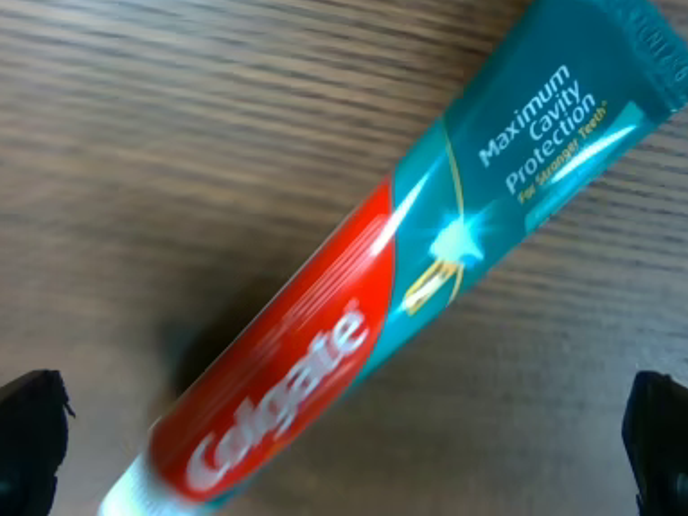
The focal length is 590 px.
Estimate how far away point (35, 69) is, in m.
0.103
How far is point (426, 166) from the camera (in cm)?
9.7
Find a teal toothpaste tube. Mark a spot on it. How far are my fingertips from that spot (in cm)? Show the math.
Where the fingertips would meet: at (343, 400), depth ≈ 9.5 cm
Teal toothpaste tube: at (593, 72), depth ≈ 9.3 cm
Ahead = object depth - fingertip depth = 9.3 - 9.5 = -0.2 cm
Right of the fingertips ≈ 4.0 cm
Down from the fingertips ≈ -5.3 cm
Distance = √(ahead² + right² + down²) = √((-0.2)² + 4.0² + (-5.3)²) = 6.6 cm
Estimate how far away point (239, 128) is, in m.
0.107
